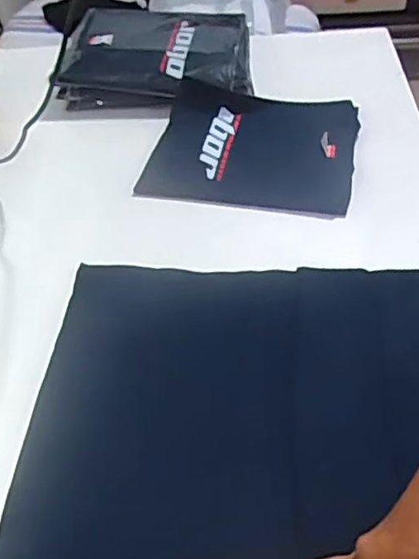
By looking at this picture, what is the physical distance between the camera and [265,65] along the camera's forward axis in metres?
1.38

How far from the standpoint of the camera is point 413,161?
1892 millimetres

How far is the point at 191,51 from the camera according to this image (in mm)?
1112

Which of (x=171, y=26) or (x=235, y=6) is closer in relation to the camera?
(x=171, y=26)

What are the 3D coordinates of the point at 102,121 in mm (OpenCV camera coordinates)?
(-201, -297, 1095)

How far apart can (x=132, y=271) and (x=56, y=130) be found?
408 mm

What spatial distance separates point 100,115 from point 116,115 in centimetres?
2.9

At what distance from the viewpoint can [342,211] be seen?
0.90m

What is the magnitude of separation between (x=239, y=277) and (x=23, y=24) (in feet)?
3.62

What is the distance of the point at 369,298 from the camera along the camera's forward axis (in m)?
0.77

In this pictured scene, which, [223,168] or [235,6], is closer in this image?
[223,168]

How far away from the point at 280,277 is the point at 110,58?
63.2 cm

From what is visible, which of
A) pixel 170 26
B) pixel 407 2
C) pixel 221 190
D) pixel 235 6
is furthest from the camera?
pixel 407 2

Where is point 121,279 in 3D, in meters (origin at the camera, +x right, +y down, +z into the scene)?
(-0.120, 0.000, 0.805)

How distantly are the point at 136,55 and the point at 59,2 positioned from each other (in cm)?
63.8

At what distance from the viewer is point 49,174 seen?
3.455 feet

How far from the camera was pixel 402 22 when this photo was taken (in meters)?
2.39

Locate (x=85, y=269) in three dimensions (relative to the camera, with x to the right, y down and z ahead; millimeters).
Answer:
(-171, -15, 812)

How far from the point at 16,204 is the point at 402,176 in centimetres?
129.3

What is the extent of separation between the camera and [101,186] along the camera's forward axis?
42.43 inches

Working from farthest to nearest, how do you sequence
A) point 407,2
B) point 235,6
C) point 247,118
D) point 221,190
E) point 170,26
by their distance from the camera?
1. point 407,2
2. point 235,6
3. point 170,26
4. point 247,118
5. point 221,190

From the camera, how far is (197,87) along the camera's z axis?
1.06m
